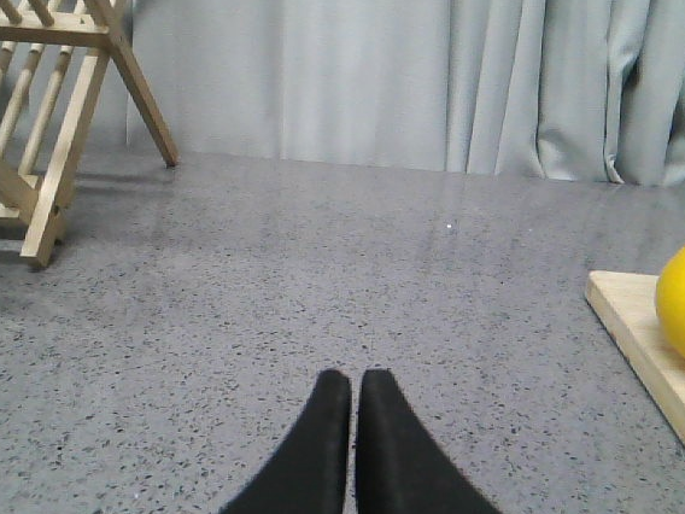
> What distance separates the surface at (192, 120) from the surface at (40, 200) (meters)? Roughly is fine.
0.32
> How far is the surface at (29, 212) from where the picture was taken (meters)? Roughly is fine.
0.38
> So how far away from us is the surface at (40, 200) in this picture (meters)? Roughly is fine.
0.39
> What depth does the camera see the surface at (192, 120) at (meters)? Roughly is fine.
0.69
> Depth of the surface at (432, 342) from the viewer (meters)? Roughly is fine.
0.33
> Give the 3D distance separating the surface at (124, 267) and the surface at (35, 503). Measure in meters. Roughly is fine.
0.20
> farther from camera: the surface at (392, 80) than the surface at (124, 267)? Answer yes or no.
Yes
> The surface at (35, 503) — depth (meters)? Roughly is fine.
0.21
